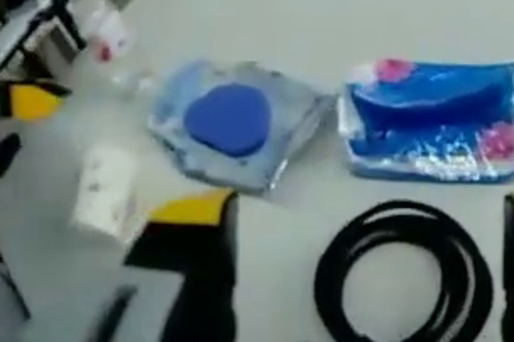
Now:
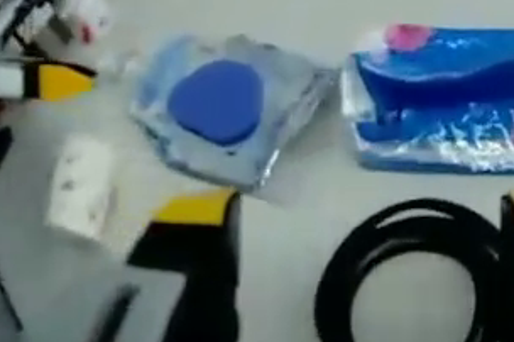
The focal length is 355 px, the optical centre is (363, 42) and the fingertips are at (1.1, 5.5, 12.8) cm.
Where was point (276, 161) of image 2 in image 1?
[284, 170]
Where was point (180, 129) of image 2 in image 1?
[194, 142]
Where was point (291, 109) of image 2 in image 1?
[295, 127]
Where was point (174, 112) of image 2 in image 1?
[189, 127]
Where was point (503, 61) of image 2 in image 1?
[469, 93]
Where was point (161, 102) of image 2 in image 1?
[177, 118]
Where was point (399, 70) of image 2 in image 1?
[386, 97]
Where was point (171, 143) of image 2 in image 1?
[187, 154]
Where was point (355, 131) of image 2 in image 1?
[348, 146]
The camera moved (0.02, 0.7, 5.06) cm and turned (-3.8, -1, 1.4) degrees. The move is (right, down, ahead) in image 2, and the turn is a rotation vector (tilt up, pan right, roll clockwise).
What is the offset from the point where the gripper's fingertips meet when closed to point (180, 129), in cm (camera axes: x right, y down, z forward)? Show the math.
Match in image 1: (194, 142)
Lens distortion: too large to triangulate
Estimated depth: about 26.4 cm
Right of the camera: about -15.4 cm
Down from the camera: about 7.3 cm
Offset = (right, down, depth) - fingertips = (-15.4, 7.3, 26.4) - (1.1, 5.5, 12.8) = (-16.5, 1.8, 13.6) cm
Between the fingers? no
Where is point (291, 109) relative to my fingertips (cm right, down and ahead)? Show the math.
Match in image 1: (295, 127)
Lens distortion: small
Corrected for the turn = (295, 127) rotated by (3.8, 1, -1.4) degrees = (304, 104)
Parallax in x = 304 - 291 = 13 px
Pixels from centre = 304 - 363 = -59 px
Depth = (focal length * move right - pixels from centre * move ahead) / parallax = (355 * 0.02 - (-59) * 5.06) / 13 = (7.1 - (-298.54)) / 13 = 305.64 / 13 = 23.5 cm
Right of the camera = (x - centre x) * depth / focal length = (291 - 363) * 23.5 / 355 = -4.8 cm
Down from the camera = (y - centre y) * depth / focal length = (109 - 42) * 23.5 / 355 = 4.4 cm
Offset = (right, down, depth) - fingertips = (-4.8, 4.4, 23.5) - (1.1, 5.5, 12.8) = (-5.9, -1.1, 10.7) cm
Between the fingers? no
